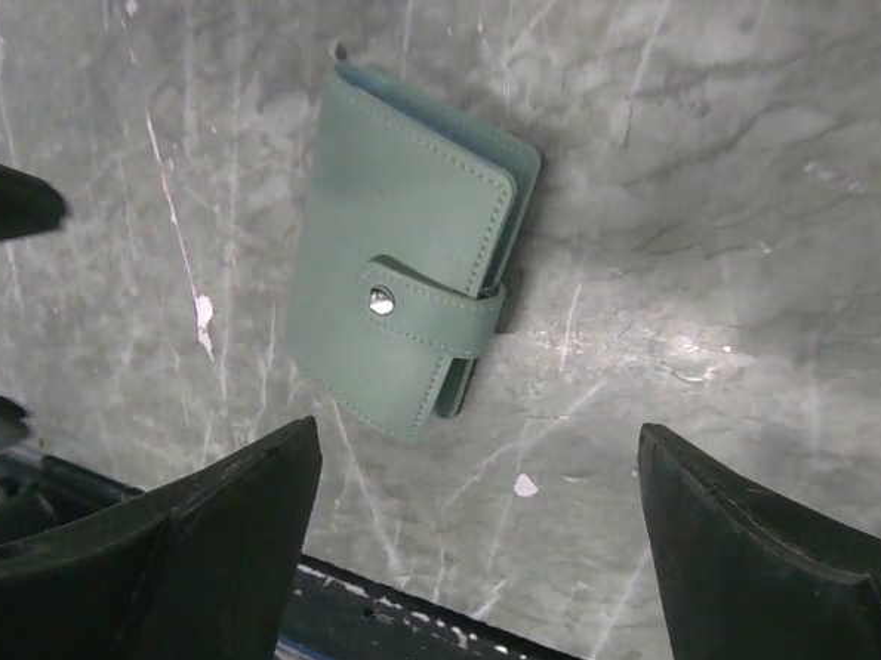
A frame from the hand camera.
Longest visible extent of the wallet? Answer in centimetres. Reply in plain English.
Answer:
Based on the photo, the length of the wallet is estimated at 10.8 centimetres.
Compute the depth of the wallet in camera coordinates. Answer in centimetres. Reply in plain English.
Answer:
The picture puts the wallet at a depth of 18.6 centimetres.
